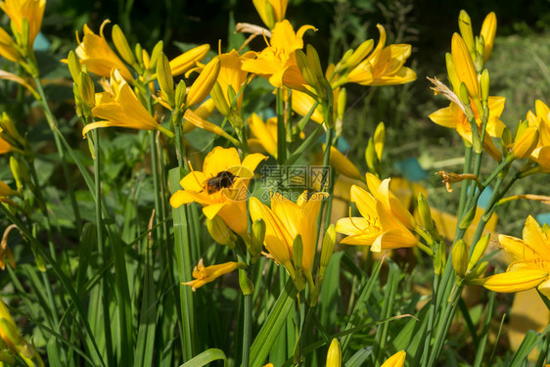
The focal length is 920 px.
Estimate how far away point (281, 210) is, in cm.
96.1
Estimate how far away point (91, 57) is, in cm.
113.5
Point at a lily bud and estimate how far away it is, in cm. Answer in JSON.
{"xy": [165, 79], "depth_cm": 97.0}
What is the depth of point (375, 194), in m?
0.995
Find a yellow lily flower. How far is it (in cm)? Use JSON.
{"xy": [220, 187], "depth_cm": 94.6}
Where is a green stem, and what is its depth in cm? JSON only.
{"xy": [60, 153], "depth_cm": 123.3}
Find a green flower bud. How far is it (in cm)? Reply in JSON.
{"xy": [257, 237], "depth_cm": 90.4}
